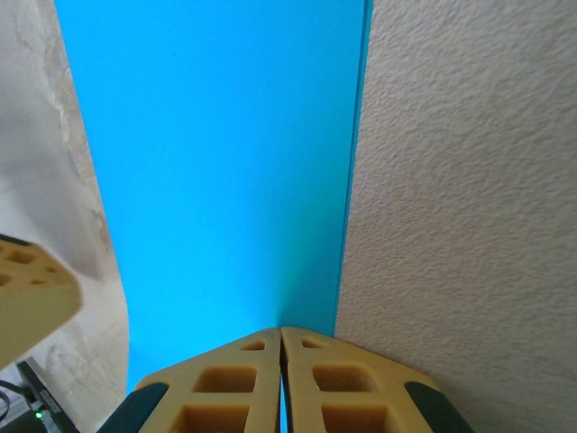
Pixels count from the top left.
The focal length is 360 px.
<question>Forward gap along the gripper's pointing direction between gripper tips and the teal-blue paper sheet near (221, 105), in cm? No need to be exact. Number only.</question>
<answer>1</answer>
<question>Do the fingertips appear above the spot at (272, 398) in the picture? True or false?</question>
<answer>true</answer>
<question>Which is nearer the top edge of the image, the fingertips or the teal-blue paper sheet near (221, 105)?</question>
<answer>the teal-blue paper sheet near (221, 105)</answer>
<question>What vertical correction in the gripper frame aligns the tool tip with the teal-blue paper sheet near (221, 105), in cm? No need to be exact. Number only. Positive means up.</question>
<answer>6</answer>
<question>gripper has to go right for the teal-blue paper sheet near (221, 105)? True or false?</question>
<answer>false</answer>
